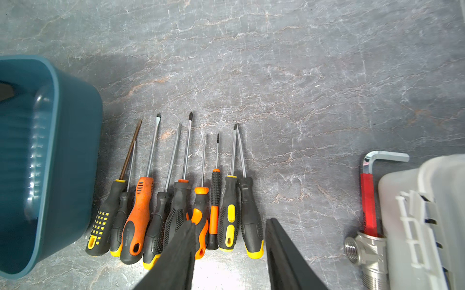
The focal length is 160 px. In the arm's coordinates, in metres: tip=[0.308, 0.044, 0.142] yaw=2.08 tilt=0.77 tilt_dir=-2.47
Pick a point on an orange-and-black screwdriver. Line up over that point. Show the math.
Orange-and-black screwdriver: pixel (215, 192)
Going straight down, the gripper lands at: (247, 213)
Offset right in the image: about -0.043 m
Offset up in the image: about 0.023 m
Image right, in the arm's axes = (cos(yaw), sin(yaw)) = (cos(2.08), sin(2.08)) = (-0.487, 0.873)
Image up, in the arm's axes = (-sin(yaw), cos(yaw)) = (-0.873, -0.487)
Move = offset right * image right + offset up * image up = -0.043 * (-0.487, 0.873) + 0.023 * (-0.873, -0.487) = (0.001, -0.049) m
Goal = tip + move = (0.308, 0.044) + (0.001, -0.049) = (0.309, -0.005) m
Distance to move = sqrt(0.001^2 + (-0.049)^2) = 0.049 m
Lined up to begin with (within 0.02 m)? 0.049 >= 0.02, so no
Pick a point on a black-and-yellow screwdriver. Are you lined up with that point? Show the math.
Black-and-yellow screwdriver: pixel (251, 220)
Going straight down, the gripper lands at: (247, 213)
Offset right in the image: about 0.005 m
Offset up in the image: about -0.006 m
Image right, in the arm's axes = (cos(yaw), sin(yaw)) = (cos(2.08), sin(2.08)) = (-0.487, 0.873)
Image up, in the arm's axes = (-sin(yaw), cos(yaw)) = (-0.873, -0.487)
Move = offset right * image right + offset up * image up = 0.005 * (-0.487, 0.873) + (-0.006) * (-0.873, -0.487) = (0.003, 0.007) m
Goal = tip + move = (0.308, 0.044) + (0.003, 0.007) = (0.311, 0.051) m
Distance to move = sqrt(0.003^2 + 0.007^2) = 0.008 m
Lined up (within 0.02 m)? 0.008 < 0.02, so yes
